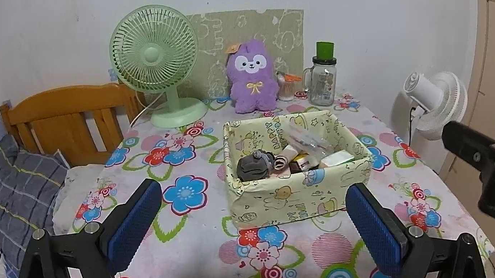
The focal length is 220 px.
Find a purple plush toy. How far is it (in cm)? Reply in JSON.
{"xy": [251, 78], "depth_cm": 60.5}
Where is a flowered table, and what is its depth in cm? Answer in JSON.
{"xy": [192, 263], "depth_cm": 23.8}
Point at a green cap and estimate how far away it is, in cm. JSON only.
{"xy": [325, 50], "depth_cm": 57.4}
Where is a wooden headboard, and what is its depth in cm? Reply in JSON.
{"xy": [66, 119], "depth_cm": 66.7}
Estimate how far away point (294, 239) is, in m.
0.266
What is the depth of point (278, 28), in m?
0.666
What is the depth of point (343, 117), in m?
0.570
